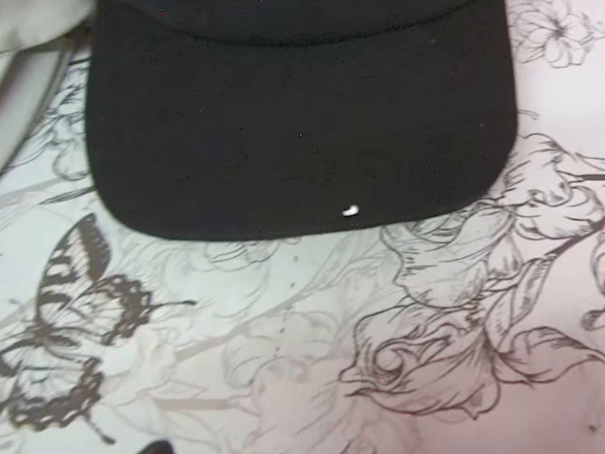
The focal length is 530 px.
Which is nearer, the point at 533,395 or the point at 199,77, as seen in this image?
the point at 533,395

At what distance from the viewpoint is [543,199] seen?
20.6 centimetres

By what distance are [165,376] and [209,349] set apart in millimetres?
15

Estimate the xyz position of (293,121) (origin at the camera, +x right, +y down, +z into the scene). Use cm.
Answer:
(-0.2, -3.7, 20.1)

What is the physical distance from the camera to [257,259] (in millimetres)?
217

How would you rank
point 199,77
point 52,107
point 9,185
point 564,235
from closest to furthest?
point 564,235, point 199,77, point 9,185, point 52,107

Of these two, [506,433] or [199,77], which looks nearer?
[506,433]

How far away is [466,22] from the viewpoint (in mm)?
215

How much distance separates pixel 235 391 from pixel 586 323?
121 millimetres

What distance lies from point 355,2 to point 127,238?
12.4 centimetres

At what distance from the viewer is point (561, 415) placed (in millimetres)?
161

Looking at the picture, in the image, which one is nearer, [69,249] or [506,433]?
[506,433]

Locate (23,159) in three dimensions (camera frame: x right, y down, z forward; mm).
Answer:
(-118, -30, 274)

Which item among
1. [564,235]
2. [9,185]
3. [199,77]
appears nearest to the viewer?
[564,235]

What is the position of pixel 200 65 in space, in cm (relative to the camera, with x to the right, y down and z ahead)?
(-3.7, -6.0, 21.9)

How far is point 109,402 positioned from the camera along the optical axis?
0.650ft

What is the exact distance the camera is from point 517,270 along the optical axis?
0.628ft

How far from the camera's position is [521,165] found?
217 millimetres

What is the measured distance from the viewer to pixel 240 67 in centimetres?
21.4

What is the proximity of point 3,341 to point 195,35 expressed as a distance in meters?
0.120

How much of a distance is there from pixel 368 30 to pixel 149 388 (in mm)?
140

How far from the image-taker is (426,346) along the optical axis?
0.183 metres

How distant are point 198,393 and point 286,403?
0.095 ft
